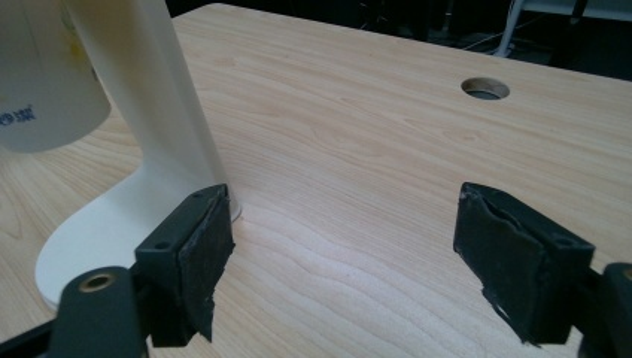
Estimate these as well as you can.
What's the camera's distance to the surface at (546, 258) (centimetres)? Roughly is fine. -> 6 centimetres
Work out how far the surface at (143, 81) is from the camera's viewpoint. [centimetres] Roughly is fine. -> 18 centimetres
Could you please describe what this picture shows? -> A black two-fingered gripper is over a light wood-grain table, with a white stand and a white cup-shaped object with blue lettering on the left.
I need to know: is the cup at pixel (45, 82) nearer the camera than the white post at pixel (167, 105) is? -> yes
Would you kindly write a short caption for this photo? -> A robot gripper's view of a white stand on a mostly empty table.
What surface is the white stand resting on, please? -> A light wood-grain tabletop
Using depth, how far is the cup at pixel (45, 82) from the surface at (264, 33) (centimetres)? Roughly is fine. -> 41 centimetres
